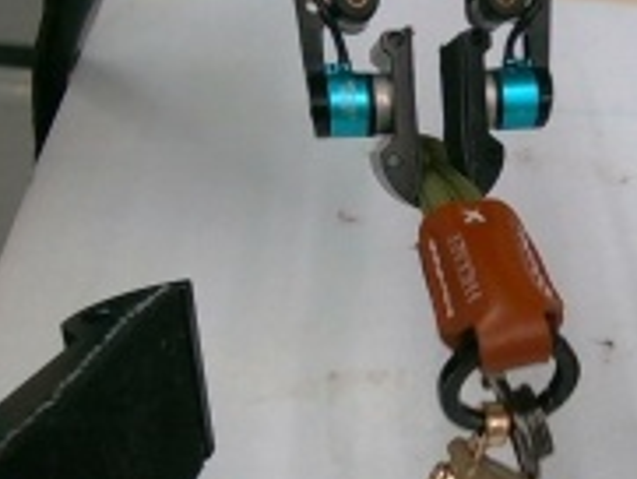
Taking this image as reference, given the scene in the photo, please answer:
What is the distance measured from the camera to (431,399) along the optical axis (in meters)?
0.30

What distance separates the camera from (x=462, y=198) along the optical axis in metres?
0.17

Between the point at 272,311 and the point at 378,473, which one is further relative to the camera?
the point at 272,311

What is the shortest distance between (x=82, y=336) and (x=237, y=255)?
0.908ft

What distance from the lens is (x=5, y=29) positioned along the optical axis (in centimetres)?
175.7

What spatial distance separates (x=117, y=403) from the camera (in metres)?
0.08

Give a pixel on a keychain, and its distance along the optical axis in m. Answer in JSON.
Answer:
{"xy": [487, 294], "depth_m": 0.134}

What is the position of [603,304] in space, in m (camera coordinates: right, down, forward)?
(0.129, 0.029, 0.330)

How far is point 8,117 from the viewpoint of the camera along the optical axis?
1.52 meters

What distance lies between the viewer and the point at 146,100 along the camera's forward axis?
0.44m

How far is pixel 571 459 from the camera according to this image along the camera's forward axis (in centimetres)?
27.7

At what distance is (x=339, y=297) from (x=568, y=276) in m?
0.11

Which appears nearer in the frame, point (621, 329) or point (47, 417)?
point (47, 417)

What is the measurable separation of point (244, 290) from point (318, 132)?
0.17 meters

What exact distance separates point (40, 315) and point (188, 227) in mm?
72

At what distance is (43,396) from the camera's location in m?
0.07

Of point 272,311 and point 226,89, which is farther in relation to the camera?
point 226,89

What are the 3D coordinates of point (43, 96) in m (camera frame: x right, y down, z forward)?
(-0.144, -0.076, 0.458)
